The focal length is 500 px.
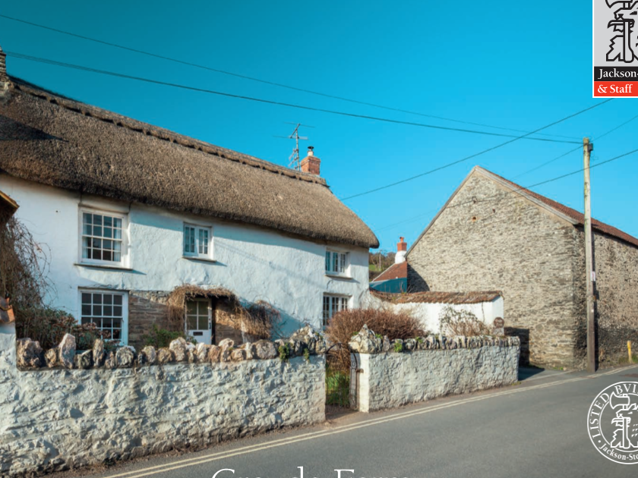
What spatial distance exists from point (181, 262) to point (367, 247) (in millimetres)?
7246

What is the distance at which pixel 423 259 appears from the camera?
23.9 m

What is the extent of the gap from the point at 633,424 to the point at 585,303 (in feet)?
36.9

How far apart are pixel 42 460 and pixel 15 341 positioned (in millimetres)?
1284

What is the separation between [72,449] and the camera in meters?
5.33

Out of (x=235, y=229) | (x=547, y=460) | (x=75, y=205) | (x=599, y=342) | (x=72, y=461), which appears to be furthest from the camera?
(x=599, y=342)

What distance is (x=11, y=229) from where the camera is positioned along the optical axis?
241 inches

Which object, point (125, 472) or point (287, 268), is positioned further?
point (287, 268)

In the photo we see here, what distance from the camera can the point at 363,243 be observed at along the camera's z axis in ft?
55.8

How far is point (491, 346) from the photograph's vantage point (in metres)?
12.4

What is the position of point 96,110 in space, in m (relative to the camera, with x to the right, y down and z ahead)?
(-6.06, -3.49, 13.44)

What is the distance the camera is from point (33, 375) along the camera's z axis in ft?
16.8

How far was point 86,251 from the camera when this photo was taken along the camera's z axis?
10.9 metres

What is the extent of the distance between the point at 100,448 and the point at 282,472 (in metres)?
2.07

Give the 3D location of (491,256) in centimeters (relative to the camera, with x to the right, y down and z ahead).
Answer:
(716, 75, 2079)

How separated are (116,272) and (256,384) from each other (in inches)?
221

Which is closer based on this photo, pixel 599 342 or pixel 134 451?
pixel 134 451

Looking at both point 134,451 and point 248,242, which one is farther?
point 248,242

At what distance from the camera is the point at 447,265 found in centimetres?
2266

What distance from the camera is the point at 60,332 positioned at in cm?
604

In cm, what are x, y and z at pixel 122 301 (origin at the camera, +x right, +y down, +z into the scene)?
(-448, 143, 1121)

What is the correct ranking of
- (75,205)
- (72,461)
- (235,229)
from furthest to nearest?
1. (235,229)
2. (75,205)
3. (72,461)

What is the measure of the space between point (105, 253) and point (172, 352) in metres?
5.89
